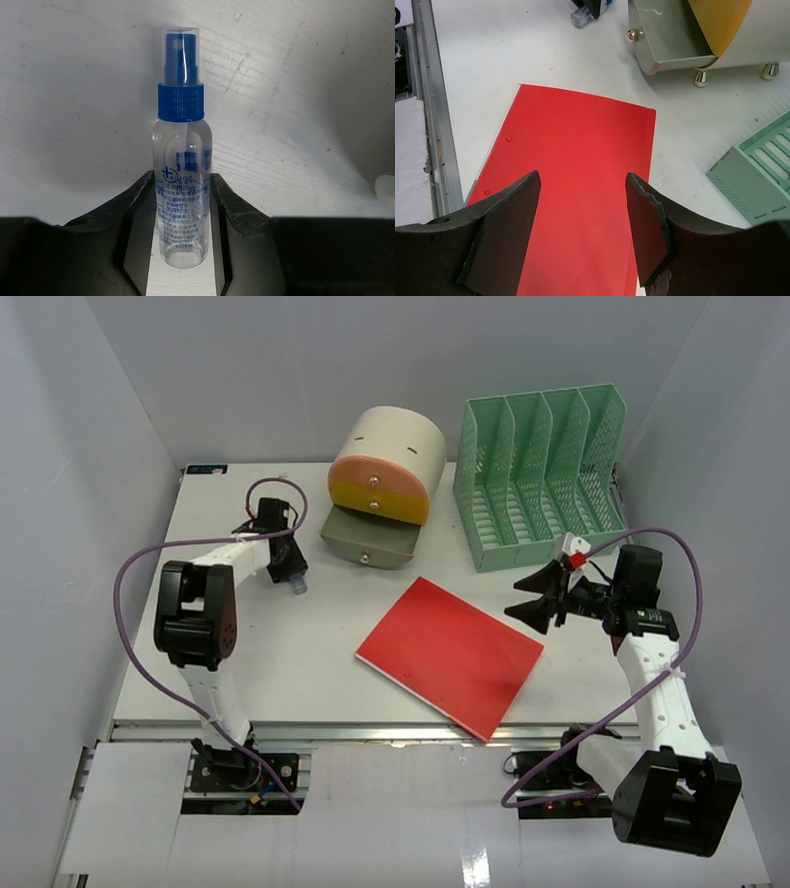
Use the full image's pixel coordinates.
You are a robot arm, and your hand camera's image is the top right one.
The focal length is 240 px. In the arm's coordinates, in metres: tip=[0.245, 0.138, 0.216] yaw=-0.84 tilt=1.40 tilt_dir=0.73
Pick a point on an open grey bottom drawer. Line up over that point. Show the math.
Open grey bottom drawer: at (673, 43)
Going straight down, the gripper lands at: (589, 236)
Gap right in the picture: about 0.160 m
Gap up in the picture: about 0.360 m
Picture right, in the arm's axes = (cos(yaw), sin(yaw)) = (cos(-0.84), sin(-0.84)) = (0.667, -0.745)
Picture up, in the arm's axes = (-sin(yaw), cos(yaw)) = (0.745, 0.667)
Move = gap right * picture right + gap up * picture up = 0.160 * (0.667, -0.745) + 0.360 * (0.745, 0.667) = (0.375, 0.121) m
New position = tip + move = (0.245, 0.138) + (0.375, 0.121) = (0.620, 0.259) m
Distance to move = sqrt(0.375^2 + 0.121^2) = 0.394 m
Already lined up (within 0.02 m)? 0.394 >= 0.02, so no
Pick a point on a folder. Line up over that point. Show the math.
Folder: at (574, 142)
Going straight down, the gripper lands at: (589, 236)
Gap right in the picture: about -0.025 m
Gap up in the picture: about 0.142 m
Picture right, in the arm's axes = (cos(yaw), sin(yaw)) = (cos(-0.84), sin(-0.84)) = (0.667, -0.745)
Picture up, in the arm's axes = (-sin(yaw), cos(yaw)) = (0.745, 0.667)
Move = gap right * picture right + gap up * picture up = -0.025 * (0.667, -0.745) + 0.142 * (0.745, 0.667) = (0.089, 0.113) m
New position = tip + move = (0.245, 0.138) + (0.089, 0.113) = (0.334, 0.251) m
Distance to move = sqrt(0.089^2 + 0.113^2) = 0.144 m
Already lined up (within 0.02 m)? 0.144 >= 0.02, so no
